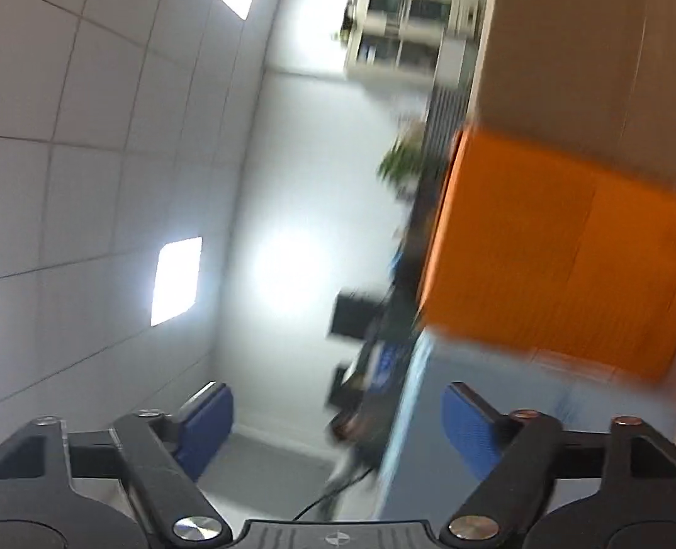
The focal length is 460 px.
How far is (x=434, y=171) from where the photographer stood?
3.453m

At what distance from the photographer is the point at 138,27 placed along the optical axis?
216.8 centimetres

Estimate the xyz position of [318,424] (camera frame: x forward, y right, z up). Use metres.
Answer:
(4.428, -0.186, -1.454)

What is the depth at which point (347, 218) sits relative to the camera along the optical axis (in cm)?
407.5

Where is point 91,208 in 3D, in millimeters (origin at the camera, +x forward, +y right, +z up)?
(2273, -1325, 361)

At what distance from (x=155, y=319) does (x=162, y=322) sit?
11.8cm

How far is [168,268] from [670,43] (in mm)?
3349

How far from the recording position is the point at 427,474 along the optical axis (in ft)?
1.305

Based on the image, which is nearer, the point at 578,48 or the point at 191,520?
the point at 191,520

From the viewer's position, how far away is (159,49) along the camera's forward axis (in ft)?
7.958

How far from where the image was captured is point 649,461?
71mm

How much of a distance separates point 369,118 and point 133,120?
211.1 cm

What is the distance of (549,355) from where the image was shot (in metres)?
0.441

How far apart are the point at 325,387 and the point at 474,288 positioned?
159.94 inches

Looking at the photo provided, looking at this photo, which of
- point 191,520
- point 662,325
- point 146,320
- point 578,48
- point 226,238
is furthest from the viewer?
point 226,238

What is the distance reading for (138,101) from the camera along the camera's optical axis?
7.913ft

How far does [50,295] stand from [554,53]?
2.419 meters

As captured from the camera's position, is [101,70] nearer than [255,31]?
Yes

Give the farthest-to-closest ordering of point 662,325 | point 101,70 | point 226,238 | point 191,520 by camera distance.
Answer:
point 226,238 > point 101,70 > point 662,325 > point 191,520

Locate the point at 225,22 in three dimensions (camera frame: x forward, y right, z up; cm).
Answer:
(303.3, -82.4, 185.3)

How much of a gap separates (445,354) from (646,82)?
322 millimetres

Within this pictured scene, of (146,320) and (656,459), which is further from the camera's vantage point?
(146,320)

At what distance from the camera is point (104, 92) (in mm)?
2093
